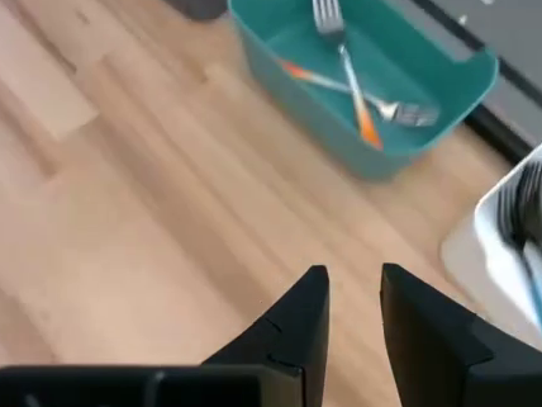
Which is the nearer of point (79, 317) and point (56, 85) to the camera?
point (79, 317)

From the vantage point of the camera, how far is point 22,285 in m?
0.32

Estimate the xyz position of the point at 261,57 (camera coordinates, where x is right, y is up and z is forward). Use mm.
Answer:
(-6, 116, 331)

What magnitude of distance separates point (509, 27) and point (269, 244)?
1725mm

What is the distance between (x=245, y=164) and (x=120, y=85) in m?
0.14

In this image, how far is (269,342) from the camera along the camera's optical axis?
0.211 feet

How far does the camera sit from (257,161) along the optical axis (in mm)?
363

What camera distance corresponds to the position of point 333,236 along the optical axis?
0.34 m

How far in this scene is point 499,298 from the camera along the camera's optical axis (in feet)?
0.92

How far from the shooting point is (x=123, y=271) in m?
0.33

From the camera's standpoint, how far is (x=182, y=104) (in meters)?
0.38

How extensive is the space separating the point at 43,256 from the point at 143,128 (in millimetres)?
129

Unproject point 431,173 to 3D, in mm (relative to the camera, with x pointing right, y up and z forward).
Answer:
(147, 28, 362)

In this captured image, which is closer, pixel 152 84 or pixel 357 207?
pixel 357 207

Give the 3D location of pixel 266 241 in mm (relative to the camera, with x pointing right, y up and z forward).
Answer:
(-2, -31, 337)

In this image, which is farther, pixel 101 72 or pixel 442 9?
pixel 442 9

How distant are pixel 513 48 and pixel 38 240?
1.76 meters

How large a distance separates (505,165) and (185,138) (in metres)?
0.30

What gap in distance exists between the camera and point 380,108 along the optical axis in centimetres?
37.8

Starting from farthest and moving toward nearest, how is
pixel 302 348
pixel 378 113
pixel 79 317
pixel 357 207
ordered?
pixel 378 113
pixel 357 207
pixel 79 317
pixel 302 348

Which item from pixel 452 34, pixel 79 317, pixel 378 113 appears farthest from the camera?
pixel 452 34

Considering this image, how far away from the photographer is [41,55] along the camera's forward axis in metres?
0.40

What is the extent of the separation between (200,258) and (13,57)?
25.4cm
